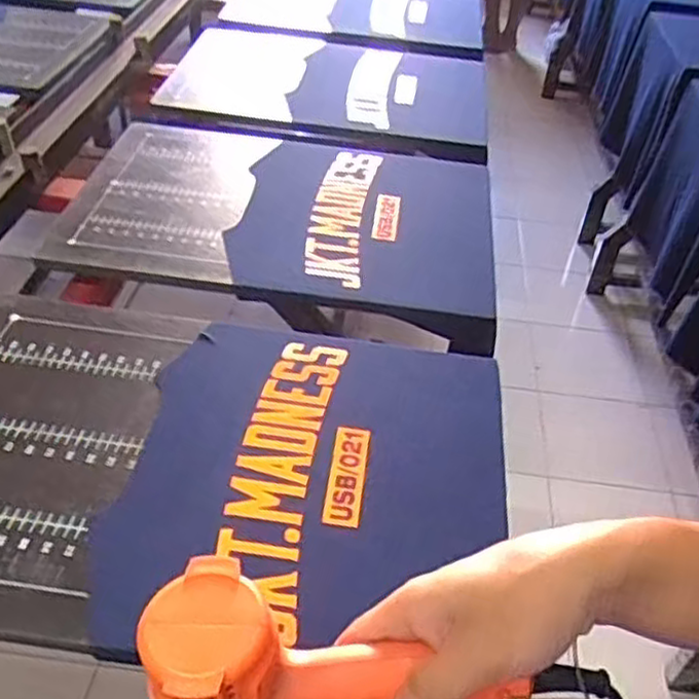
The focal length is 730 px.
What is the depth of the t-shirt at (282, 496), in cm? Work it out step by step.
Endpoints: (91, 530), (508, 530)
Real span ≈ 40.5 cm
Apparent span = 508 − 91 = 417 px
Depth = focal length × real span / apparent span = 730 × 40.5 / 417 = 70.9 cm
